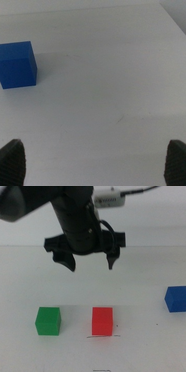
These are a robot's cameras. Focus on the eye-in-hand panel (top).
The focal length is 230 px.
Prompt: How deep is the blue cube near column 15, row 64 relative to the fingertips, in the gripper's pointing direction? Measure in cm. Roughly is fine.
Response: About 23cm

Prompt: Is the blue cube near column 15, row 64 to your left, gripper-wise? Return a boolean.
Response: True

